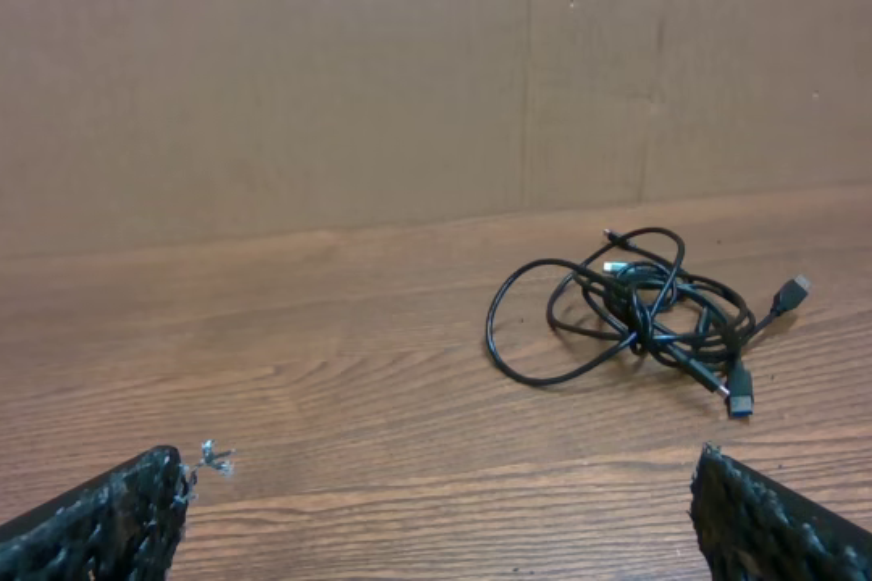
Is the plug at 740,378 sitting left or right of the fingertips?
To grasp the plug at 740,378, the jaws have to slide right.
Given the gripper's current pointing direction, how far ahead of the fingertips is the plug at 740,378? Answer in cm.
Along where the gripper points, the separation between its tips and the plug at 740,378 is 21.2 cm.
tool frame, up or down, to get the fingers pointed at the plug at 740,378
To aim directly at the plug at 740,378, the end effector must shift, in its own frame, down.
